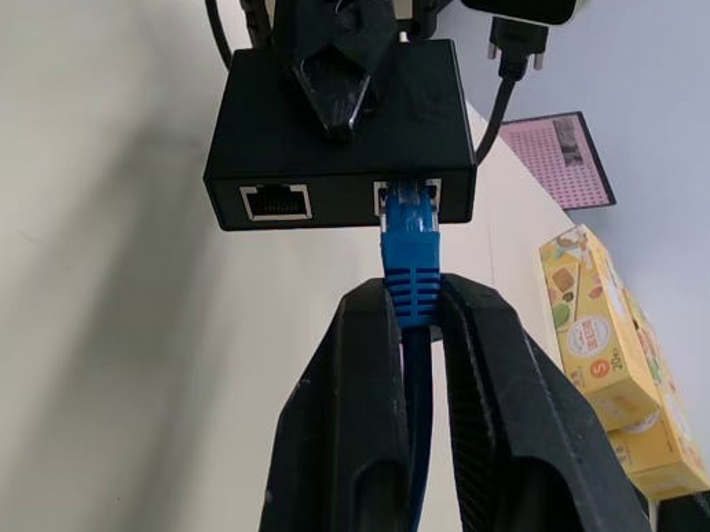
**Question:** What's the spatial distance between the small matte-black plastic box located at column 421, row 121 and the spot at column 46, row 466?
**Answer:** 0.149 metres

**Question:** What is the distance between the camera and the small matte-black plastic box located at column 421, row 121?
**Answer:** 0.118 metres

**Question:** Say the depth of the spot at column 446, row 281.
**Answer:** 0.097 metres

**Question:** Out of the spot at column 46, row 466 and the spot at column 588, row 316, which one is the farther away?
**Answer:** The spot at column 588, row 316

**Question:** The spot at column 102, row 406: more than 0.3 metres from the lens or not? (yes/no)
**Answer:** No

